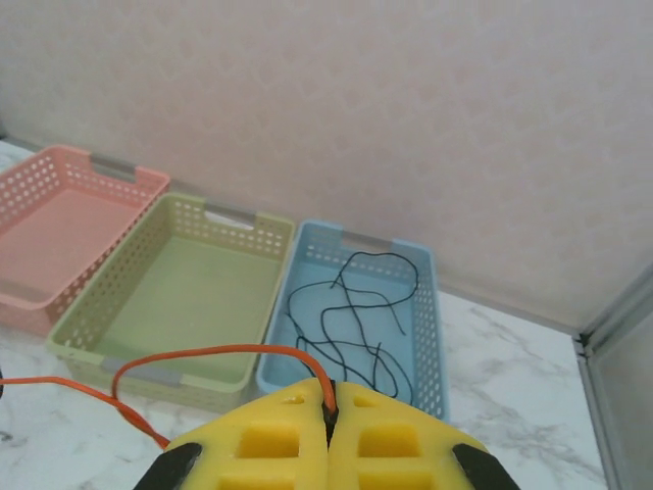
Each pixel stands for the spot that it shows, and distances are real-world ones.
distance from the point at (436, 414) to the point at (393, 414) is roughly 16.5 inches
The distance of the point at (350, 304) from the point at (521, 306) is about 12.3 inches.
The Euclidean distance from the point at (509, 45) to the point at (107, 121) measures 25.5 inches.
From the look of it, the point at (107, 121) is 27.8 inches from the camera.
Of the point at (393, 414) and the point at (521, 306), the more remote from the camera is the point at (521, 306).
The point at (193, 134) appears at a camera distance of 26.4 inches.
